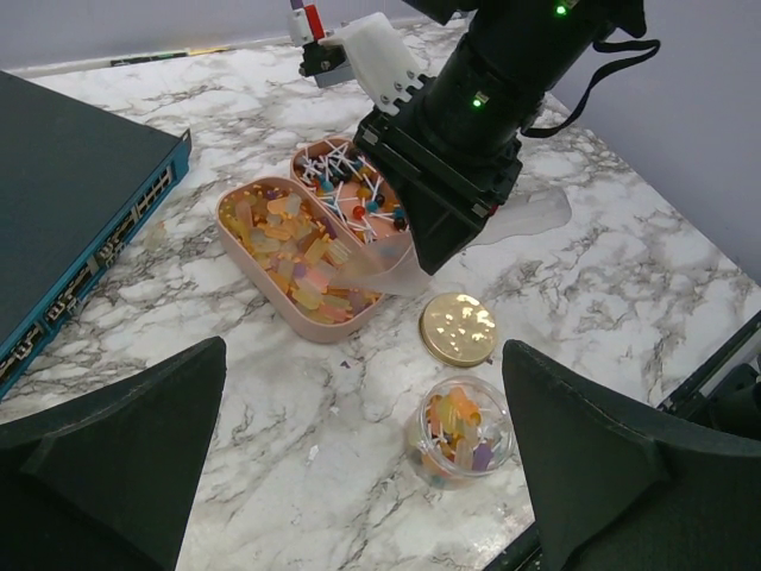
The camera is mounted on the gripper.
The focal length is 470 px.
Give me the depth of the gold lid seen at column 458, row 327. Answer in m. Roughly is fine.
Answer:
0.49 m.
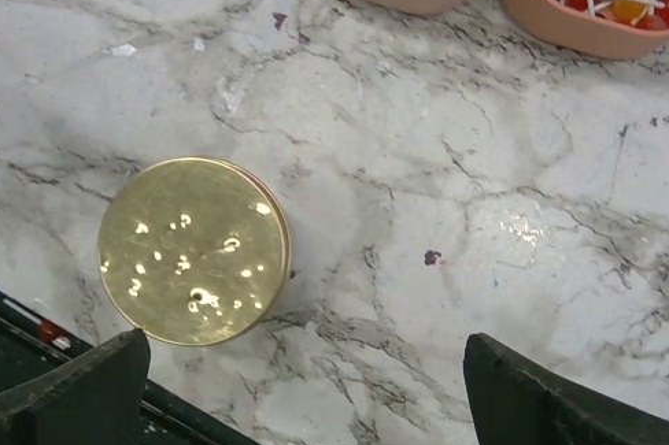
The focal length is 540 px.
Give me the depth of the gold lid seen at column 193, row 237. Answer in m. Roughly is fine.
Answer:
0.23 m.
